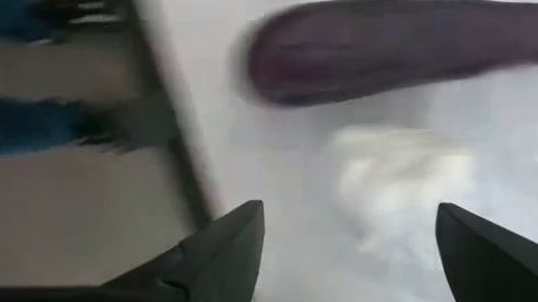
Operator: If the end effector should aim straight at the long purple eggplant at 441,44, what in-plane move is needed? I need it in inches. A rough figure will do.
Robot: Move 1 inch right and 2 inches up to align with the long purple eggplant at 441,44.
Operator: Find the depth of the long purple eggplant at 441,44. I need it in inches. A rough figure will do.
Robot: It's 5 inches away.
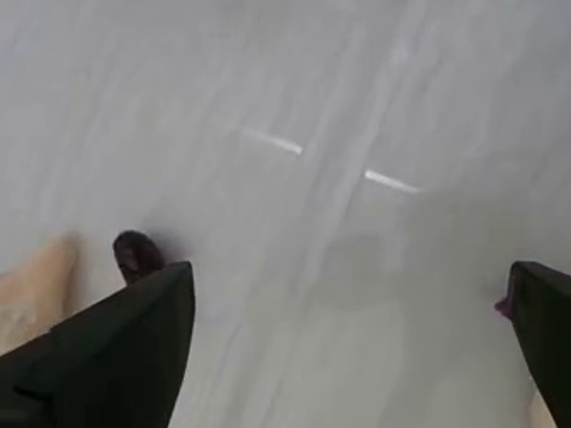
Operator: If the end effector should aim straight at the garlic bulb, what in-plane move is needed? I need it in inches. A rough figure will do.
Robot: Move 5 inches left and 3 inches down to align with the garlic bulb.
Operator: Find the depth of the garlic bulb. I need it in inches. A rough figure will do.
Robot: It's 9 inches away.
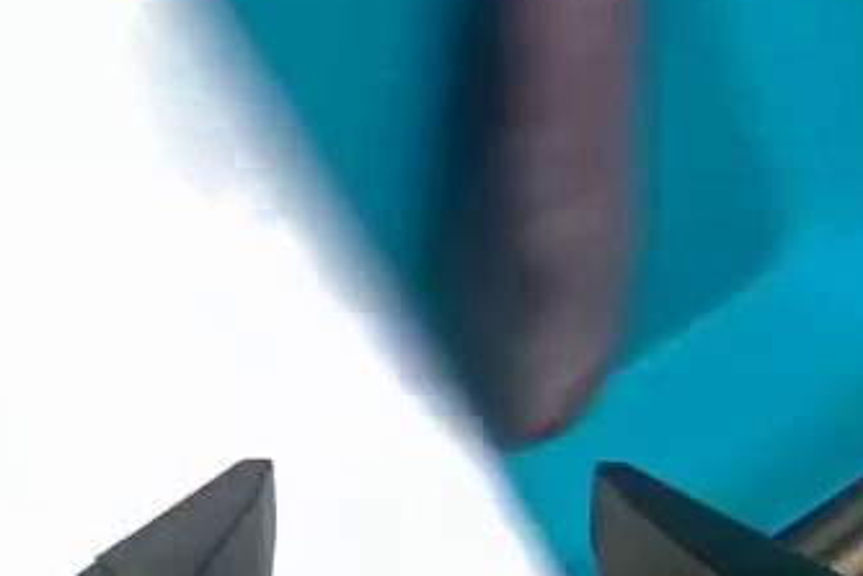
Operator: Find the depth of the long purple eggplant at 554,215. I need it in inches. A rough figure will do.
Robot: It's 7 inches away.
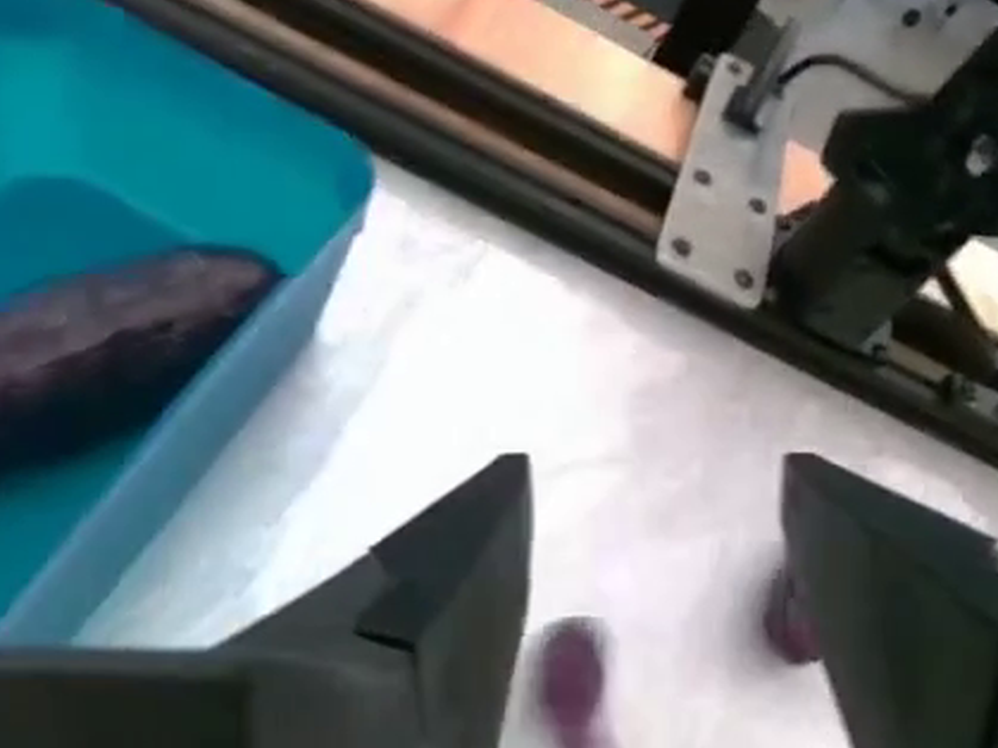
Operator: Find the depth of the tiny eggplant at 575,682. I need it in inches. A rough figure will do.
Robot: It's 9 inches away.
